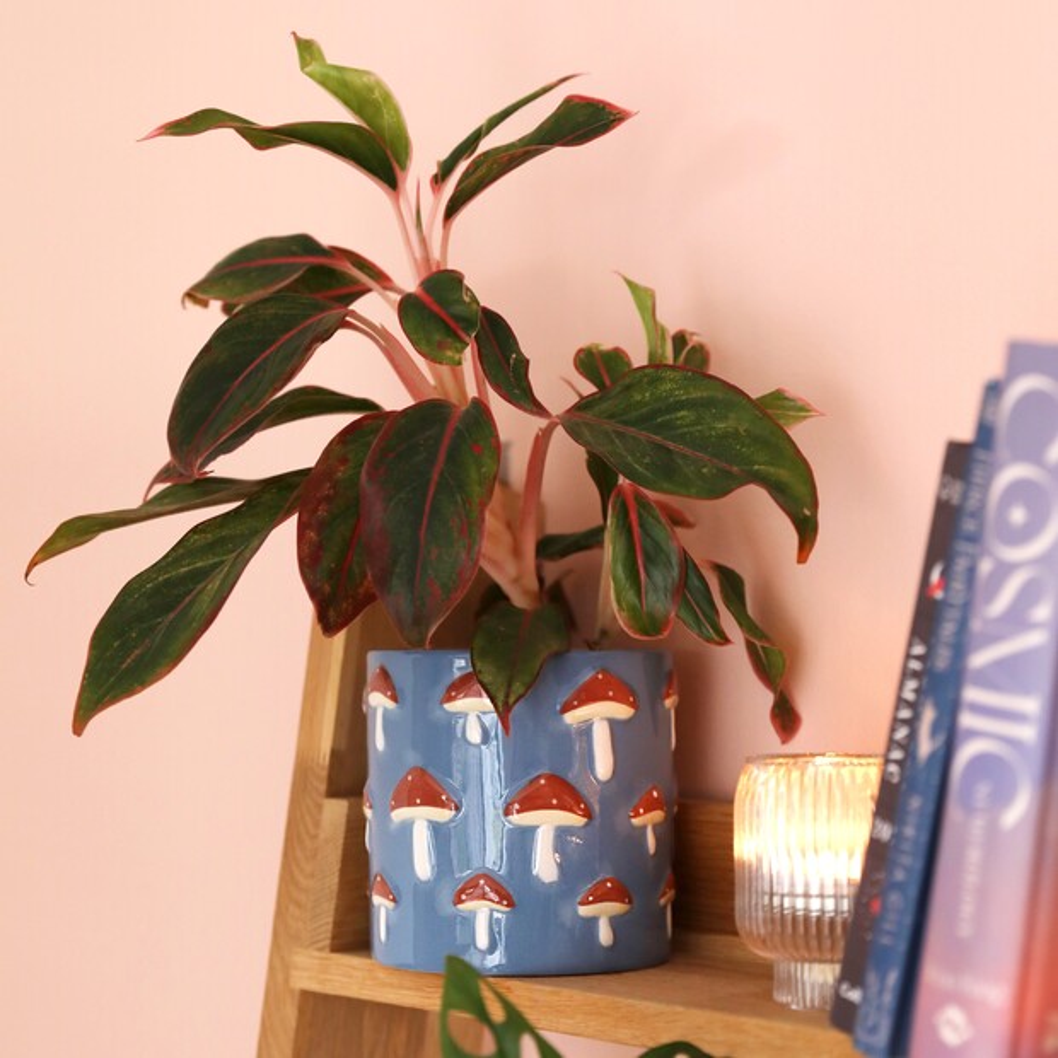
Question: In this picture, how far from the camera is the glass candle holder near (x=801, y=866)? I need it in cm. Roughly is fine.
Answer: 88 centimeters

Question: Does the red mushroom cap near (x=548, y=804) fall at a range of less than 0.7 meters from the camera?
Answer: no

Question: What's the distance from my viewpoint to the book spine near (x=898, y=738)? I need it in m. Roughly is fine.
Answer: 0.78 meters

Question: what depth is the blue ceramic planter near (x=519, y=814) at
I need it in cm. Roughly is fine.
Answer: 95 centimeters

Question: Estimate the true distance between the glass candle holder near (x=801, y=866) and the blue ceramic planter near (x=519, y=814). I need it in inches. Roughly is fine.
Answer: 5 inches

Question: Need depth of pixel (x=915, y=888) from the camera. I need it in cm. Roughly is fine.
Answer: 75 centimeters

